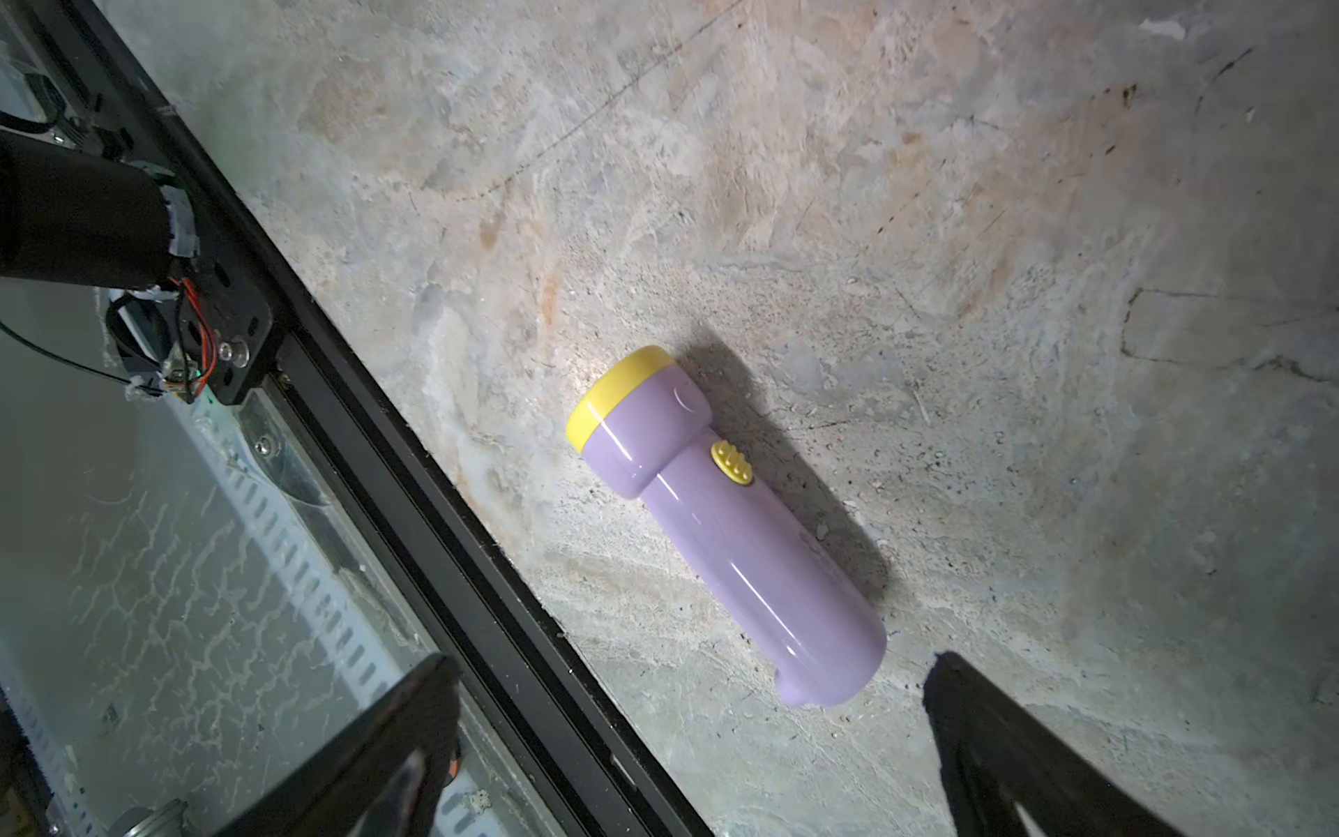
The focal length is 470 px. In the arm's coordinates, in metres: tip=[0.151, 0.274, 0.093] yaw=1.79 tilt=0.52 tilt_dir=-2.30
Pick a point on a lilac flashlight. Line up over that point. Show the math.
Lilac flashlight: at (731, 523)
Where the gripper would land: (739, 581)
Error right in the image ≈ -0.002 m
Error up in the image ≈ 0.017 m
Image right, in the arm's axes = (cos(yaw), sin(yaw)) = (cos(1.79), sin(1.79)) = (-0.217, 0.976)
Image up, in the arm's axes = (-sin(yaw), cos(yaw)) = (-0.976, -0.217)
Move = error right × image right + error up × image up = -0.002 × (-0.217, 0.976) + 0.017 × (-0.976, -0.217) = (-0.016, -0.006) m
New position = tip + move = (0.151, 0.274) + (-0.016, -0.006) = (0.135, 0.268) m
Length of the move = √((-0.016)² + (-0.006)²) = 0.017 m
Lined up before moving (within 0.02 m)? 0.017 < 0.02, so yes
